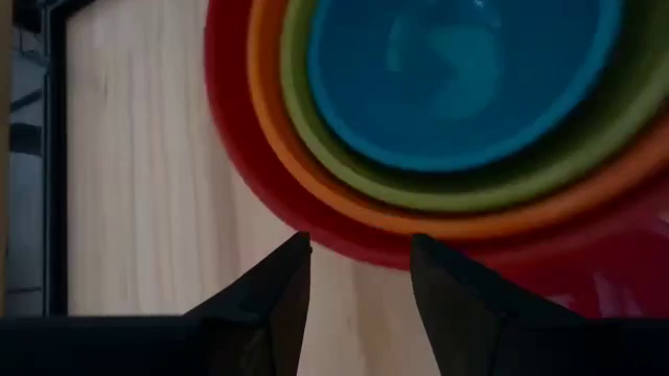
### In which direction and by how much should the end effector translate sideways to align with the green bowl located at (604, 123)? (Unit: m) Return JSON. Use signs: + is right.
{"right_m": 0.097}

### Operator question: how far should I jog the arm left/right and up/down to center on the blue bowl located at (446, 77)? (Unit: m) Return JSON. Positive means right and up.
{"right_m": 0.057, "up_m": 0.050}

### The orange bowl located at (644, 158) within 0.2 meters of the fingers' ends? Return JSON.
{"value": true}

